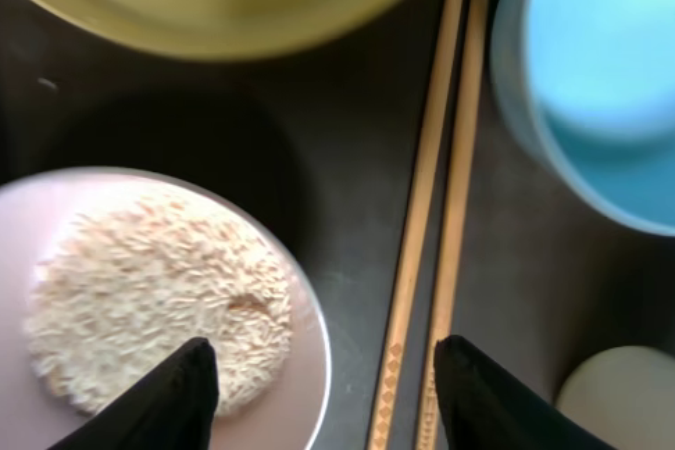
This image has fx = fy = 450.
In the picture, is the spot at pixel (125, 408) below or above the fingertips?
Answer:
Below.
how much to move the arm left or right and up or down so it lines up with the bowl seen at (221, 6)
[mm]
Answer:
33 millimeters to the left, 64 millimeters up.
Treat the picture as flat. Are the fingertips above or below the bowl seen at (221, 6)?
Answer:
Below.
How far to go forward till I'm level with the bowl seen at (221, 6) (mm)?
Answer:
94 millimeters.
